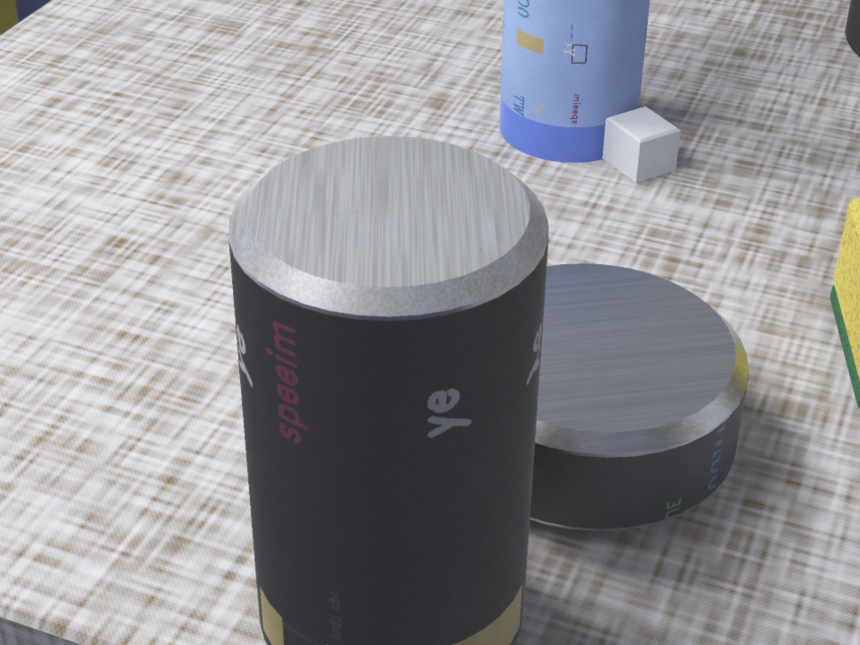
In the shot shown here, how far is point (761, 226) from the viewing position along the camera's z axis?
0.535 metres

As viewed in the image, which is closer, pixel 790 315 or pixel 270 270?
pixel 270 270

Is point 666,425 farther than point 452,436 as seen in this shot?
Yes

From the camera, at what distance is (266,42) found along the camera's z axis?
0.647 meters

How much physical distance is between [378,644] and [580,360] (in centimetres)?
10.8

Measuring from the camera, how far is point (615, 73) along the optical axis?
55.1 cm

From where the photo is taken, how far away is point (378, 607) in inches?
13.26

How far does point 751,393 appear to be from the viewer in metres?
0.460

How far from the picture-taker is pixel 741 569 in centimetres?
40.1

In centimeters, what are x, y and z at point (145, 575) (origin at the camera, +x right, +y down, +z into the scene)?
(-7.4, 6.6, 39.7)

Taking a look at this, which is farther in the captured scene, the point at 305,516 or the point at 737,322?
the point at 737,322

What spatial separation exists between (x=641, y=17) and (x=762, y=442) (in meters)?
0.180

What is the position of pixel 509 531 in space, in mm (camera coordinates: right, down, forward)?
(18, 47, 342)

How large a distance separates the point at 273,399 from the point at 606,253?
9.02 inches

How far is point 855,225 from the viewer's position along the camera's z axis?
46.7 cm

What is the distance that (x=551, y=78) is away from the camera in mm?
550

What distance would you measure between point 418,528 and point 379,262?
6.2 cm

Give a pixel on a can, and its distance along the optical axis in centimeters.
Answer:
(632, 399), 40.2 centimeters
